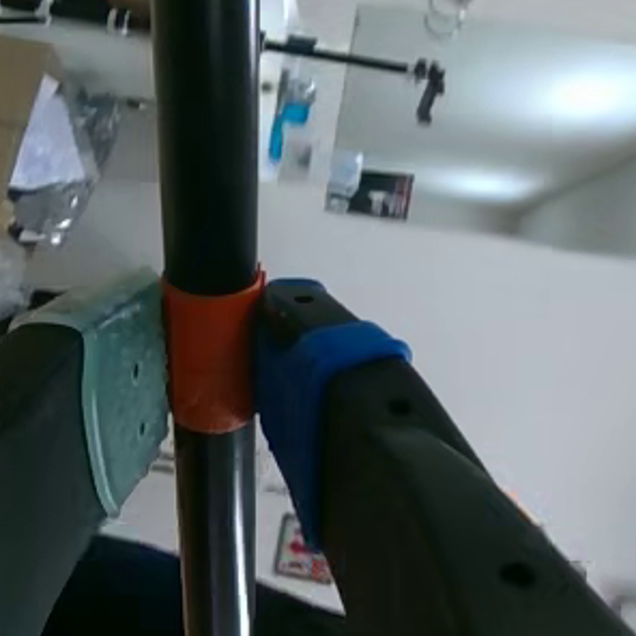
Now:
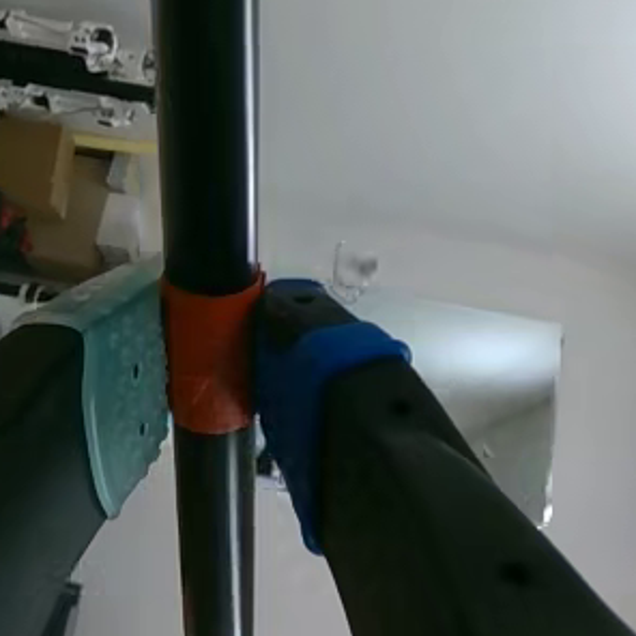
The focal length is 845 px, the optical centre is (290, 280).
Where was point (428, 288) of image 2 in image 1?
[530, 18]
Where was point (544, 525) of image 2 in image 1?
out of view
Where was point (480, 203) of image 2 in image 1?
out of view
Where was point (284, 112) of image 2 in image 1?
out of view
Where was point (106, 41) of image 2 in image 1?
out of view
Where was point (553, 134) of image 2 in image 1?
out of view
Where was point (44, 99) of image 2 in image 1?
out of view
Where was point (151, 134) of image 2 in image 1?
out of view
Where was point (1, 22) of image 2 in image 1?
out of view
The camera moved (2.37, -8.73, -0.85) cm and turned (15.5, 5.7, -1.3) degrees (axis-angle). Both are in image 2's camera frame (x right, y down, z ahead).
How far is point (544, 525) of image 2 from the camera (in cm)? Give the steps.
In image 1: out of view, so can't triangulate
Depth ~ 240.9 cm
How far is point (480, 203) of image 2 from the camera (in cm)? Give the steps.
In image 1: out of view, so can't triangulate
Depth ~ 239.0 cm
